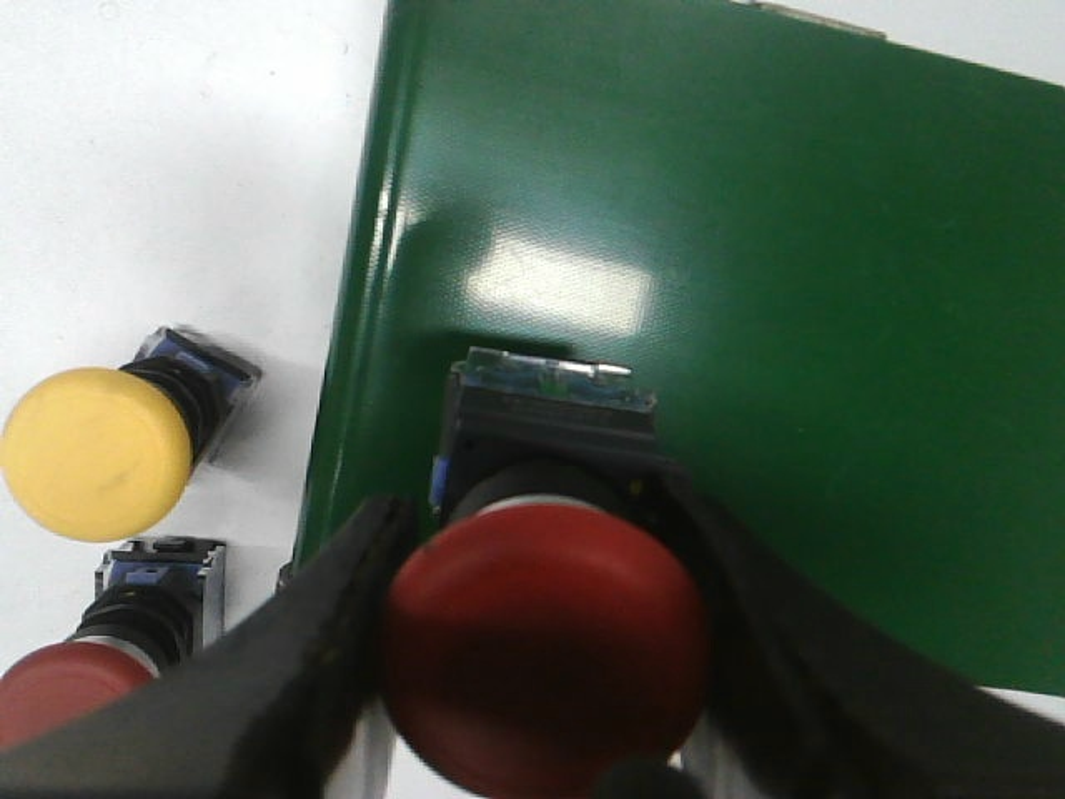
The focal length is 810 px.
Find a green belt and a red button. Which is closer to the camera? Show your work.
Green belt: pixel (799, 302), depth ~ 19.5 cm
Red button: pixel (543, 640), depth ~ 9.0 cm
Compare the depths: 9.0 < 19.5
Answer: red button
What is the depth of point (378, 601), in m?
0.098
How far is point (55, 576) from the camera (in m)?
0.249
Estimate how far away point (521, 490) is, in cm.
11.6
